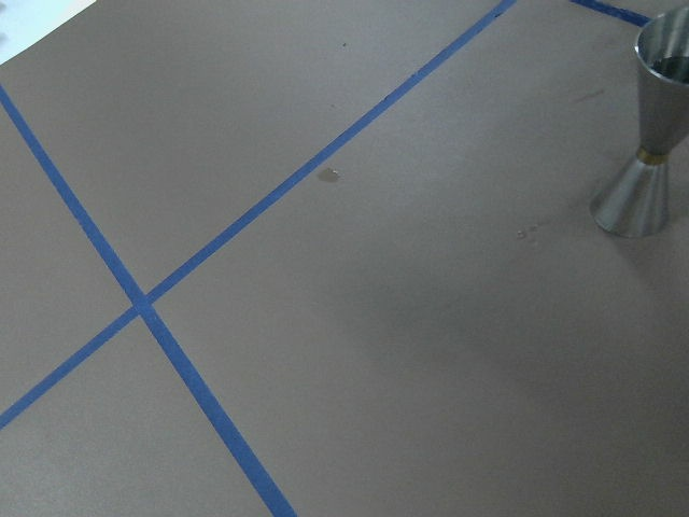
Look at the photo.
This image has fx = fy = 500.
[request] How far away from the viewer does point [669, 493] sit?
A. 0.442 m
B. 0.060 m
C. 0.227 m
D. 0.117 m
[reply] C
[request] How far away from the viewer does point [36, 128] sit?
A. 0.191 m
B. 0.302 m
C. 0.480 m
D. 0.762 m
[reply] C
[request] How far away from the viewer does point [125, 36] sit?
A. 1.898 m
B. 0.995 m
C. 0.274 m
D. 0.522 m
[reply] D
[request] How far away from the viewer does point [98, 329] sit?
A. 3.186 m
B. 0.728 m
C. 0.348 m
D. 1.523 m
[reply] C
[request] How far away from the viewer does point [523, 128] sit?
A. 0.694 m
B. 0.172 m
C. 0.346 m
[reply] C
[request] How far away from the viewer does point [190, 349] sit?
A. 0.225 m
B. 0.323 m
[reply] B
